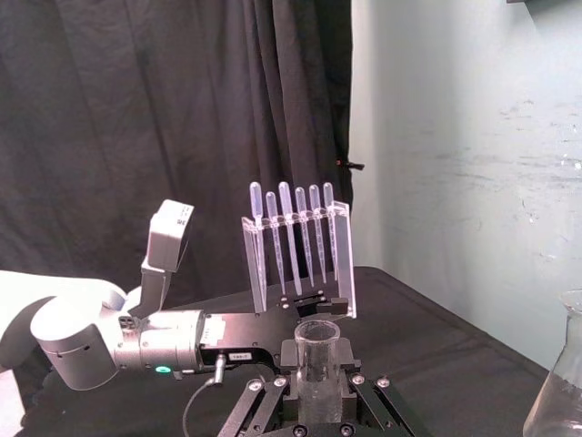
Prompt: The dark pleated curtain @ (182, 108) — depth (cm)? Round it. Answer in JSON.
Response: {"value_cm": 115}

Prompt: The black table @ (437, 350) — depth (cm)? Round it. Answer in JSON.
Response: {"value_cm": 49}

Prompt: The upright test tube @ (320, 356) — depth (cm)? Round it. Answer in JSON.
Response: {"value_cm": 14}

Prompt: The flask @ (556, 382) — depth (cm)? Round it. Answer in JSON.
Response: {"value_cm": 30}

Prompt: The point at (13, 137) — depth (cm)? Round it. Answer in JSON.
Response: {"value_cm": 113}

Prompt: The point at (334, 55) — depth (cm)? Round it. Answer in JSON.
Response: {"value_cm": 107}

